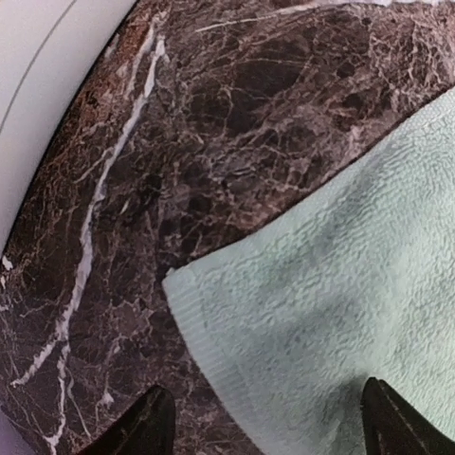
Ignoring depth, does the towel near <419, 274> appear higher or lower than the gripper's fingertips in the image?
higher
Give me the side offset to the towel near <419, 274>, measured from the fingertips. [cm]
right 5 centimeters
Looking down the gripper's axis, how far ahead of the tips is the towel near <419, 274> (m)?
0.02 meters
